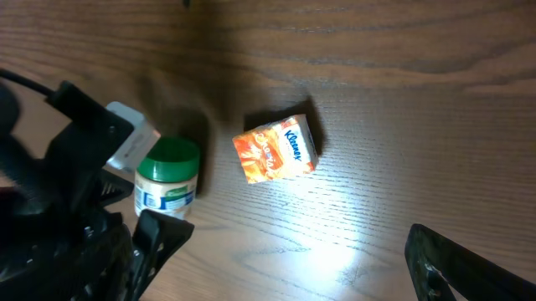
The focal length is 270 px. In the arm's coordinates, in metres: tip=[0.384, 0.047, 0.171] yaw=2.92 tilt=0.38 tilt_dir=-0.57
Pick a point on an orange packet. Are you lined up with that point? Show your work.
Orange packet: at (276, 151)
Going straight down, the gripper lands at: (333, 132)
Gap right in the picture ≈ -0.046 m
Gap up in the picture ≈ -0.014 m
Picture right, in the arm's axes = (cos(yaw), sin(yaw)) = (cos(2.92), sin(2.92)) = (-0.976, 0.220)
Picture up, in the arm's axes = (-sin(yaw), cos(yaw)) = (-0.220, -0.976)
Move = gap right * picture right + gap up * picture up = -0.046 * (-0.976, 0.220) + (-0.014) * (-0.220, -0.976) = (0.048, 0.004) m
New position = tip + move = (0.384, 0.047) + (0.048, 0.004) = (0.432, 0.051) m
Distance to move = sqrt(0.048^2 + 0.004^2) = 0.048 m
Lined up (within 0.02 m)? 0.048 >= 0.02, so no
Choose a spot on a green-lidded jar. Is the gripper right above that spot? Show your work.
Green-lidded jar: at (168, 170)
Going straight down, the gripper lands at: (333, 132)
Gap right in the picture ≈ -0.157 m
Gap up in the picture ≈ -0.043 m
Picture right, in the arm's axes = (cos(yaw), sin(yaw)) = (cos(2.92), sin(2.92)) = (-0.976, 0.220)
Picture up, in the arm's axes = (-sin(yaw), cos(yaw)) = (-0.220, -0.976)
Move = gap right * picture right + gap up * picture up = -0.157 * (-0.976, 0.220) + (-0.043) * (-0.220, -0.976) = (0.163, 0.007) m
New position = tip + move = (0.384, 0.047) + (0.163, 0.007) = (0.547, 0.054) m
Distance to move = sqrt(0.163^2 + 0.007^2) = 0.163 m
Lined up (within 0.02 m)? 0.163 >= 0.02, so no
